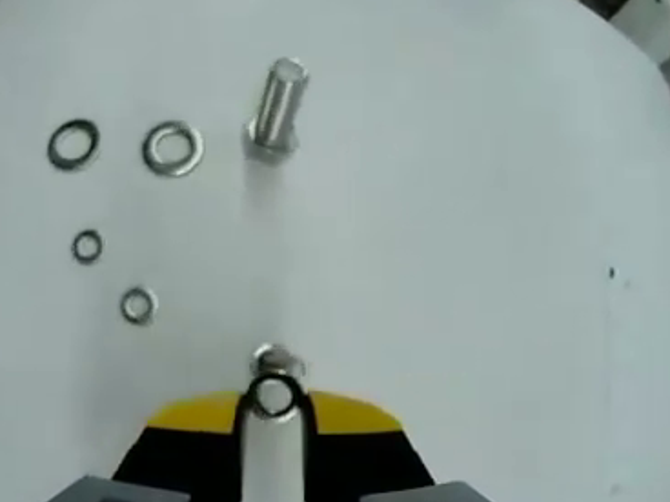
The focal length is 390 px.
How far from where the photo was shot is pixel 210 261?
19.3cm

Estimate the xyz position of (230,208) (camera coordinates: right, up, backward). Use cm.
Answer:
(-5.6, 2.3, -20.3)

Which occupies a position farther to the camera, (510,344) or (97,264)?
(510,344)

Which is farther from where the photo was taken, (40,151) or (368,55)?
(368,55)

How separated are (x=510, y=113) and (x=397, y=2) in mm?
141

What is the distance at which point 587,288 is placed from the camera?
0.923ft

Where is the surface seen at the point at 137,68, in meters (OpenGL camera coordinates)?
(-0.124, 0.119, -0.206)

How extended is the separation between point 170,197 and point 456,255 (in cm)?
17.7

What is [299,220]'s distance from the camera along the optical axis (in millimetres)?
214

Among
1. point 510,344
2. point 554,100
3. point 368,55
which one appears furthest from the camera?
point 554,100

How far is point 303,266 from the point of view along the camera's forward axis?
208 mm

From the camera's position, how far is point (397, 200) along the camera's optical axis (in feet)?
0.778

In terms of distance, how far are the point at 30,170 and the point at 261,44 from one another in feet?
0.575

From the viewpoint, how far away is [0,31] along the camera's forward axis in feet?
0.581

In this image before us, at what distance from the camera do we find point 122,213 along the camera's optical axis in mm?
183

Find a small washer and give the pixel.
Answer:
(272, 401)

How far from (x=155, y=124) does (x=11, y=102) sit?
0.109 metres

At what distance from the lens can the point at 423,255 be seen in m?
0.234
